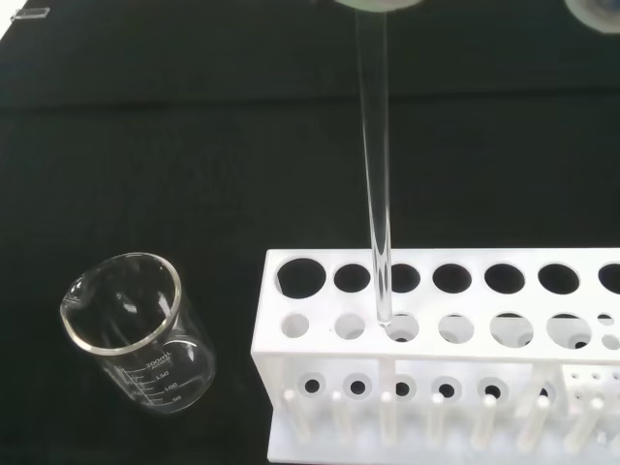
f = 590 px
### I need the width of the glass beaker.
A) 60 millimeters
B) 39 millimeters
A

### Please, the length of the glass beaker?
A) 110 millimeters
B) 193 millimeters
A

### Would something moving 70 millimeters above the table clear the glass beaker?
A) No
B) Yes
A

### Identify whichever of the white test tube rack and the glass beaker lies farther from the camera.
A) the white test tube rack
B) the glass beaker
B

